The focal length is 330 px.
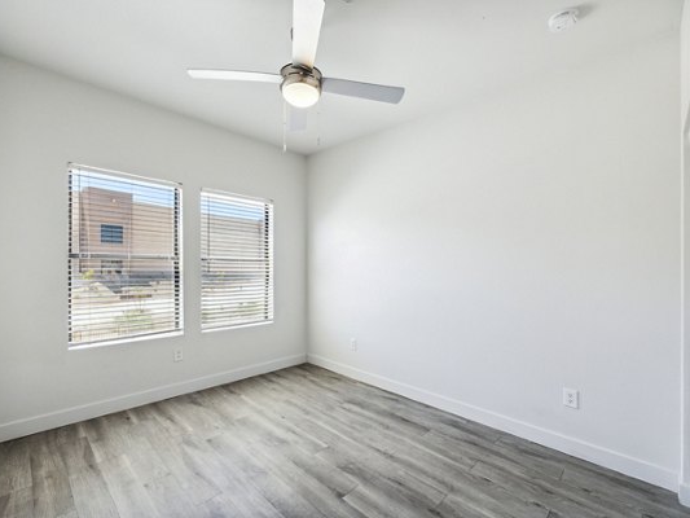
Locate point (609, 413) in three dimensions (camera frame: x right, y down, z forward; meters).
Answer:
(1.68, 0.99, 2.15)

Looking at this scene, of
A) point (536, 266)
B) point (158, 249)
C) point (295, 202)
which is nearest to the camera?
point (536, 266)

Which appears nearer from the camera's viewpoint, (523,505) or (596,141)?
(523,505)

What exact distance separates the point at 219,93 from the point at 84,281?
1.90m

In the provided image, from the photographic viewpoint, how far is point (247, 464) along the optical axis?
2.06m

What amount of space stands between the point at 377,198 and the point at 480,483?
8.30 feet

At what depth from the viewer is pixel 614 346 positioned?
2.15 m

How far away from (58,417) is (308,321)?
254 centimetres

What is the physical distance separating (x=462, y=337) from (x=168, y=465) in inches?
92.8

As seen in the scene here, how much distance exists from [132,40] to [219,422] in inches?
110

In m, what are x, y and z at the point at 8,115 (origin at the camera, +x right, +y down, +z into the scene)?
(-2.37, -1.01, 2.20)

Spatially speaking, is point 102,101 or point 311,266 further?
point 311,266

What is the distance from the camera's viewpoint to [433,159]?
3038 mm

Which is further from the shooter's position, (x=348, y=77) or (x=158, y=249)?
(x=158, y=249)

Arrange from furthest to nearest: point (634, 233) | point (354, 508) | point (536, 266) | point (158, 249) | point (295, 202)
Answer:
point (295, 202) > point (158, 249) > point (536, 266) > point (634, 233) > point (354, 508)

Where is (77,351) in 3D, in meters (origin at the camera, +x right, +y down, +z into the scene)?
(-2.11, 0.73, 2.48)

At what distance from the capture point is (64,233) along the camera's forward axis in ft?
7.95

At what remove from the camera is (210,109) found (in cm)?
297

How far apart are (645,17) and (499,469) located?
9.08 feet

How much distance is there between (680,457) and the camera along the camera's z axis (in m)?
1.93

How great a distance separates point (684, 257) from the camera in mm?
1850

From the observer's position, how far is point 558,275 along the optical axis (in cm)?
236

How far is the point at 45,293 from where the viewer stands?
2.34 meters
